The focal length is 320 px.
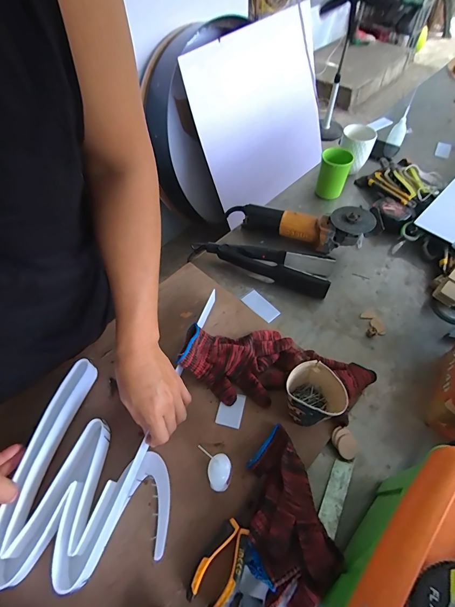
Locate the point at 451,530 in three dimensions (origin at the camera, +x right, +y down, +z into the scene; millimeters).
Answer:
(200, 203, 285)

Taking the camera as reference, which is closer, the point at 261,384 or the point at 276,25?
the point at 261,384

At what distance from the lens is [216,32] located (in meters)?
1.251

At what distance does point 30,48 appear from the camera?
0.639 feet

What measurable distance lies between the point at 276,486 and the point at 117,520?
0.713 ft

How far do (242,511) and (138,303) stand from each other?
307mm

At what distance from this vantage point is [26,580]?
39.9 cm

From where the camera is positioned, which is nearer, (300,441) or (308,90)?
(300,441)

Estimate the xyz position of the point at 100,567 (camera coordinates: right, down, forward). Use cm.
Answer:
(-16.1, 33.4, 40.4)

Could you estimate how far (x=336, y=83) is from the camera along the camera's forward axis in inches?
80.98

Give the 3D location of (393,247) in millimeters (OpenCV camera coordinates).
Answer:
(389, -132, 746)

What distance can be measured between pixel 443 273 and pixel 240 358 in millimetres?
473

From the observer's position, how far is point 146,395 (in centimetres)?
41.7

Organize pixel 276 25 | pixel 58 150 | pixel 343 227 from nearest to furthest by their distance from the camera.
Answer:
pixel 58 150 < pixel 343 227 < pixel 276 25

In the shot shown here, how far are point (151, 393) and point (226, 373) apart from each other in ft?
0.473

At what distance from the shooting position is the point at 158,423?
42.0 centimetres

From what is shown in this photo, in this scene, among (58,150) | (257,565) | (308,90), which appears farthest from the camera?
(308,90)

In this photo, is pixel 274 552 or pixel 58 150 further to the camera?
pixel 274 552

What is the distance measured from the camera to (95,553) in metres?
0.400

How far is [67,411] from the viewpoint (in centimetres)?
48.8

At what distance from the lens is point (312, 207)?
821 mm

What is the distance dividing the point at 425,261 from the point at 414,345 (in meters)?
0.219

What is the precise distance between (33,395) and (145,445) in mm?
217
